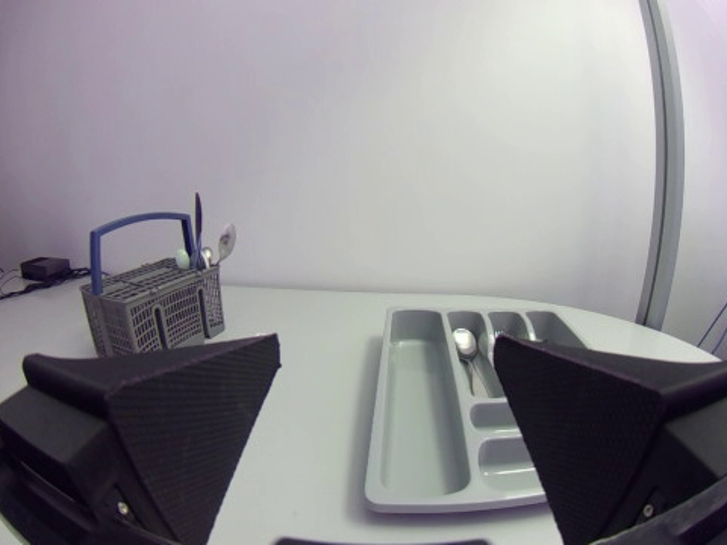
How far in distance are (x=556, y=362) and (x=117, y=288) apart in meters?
0.527

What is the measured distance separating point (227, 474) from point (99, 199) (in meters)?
1.147

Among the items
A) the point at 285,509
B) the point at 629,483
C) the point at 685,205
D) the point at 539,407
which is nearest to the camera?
the point at 629,483

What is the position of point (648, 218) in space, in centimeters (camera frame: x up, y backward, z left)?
(14.0, -70.5, -78.8)

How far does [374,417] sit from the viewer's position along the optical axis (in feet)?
0.997

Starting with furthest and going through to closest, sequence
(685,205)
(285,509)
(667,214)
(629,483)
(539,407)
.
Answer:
(685,205) → (667,214) → (285,509) → (539,407) → (629,483)

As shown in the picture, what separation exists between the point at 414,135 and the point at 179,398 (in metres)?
0.761

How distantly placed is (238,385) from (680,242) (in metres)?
1.129

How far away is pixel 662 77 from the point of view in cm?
40.9

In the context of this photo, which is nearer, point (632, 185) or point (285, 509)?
point (285, 509)

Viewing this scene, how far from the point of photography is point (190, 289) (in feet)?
1.619

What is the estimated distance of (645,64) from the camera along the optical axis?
23.16 inches

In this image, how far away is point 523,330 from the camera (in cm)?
48.4

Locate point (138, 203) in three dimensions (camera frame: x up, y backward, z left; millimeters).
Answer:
(187, -826, 653)

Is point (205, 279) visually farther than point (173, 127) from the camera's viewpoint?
No

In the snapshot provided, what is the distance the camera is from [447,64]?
671 mm

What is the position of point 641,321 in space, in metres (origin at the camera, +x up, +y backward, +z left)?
(-0.118, -0.564, -0.598)

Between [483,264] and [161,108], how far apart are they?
95.2cm

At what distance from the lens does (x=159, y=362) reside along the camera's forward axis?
5.7 centimetres

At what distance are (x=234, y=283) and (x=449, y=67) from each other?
75.4 centimetres

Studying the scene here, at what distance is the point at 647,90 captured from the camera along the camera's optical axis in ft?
2.007

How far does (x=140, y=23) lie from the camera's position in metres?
0.683

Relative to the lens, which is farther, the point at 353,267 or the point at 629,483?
the point at 353,267
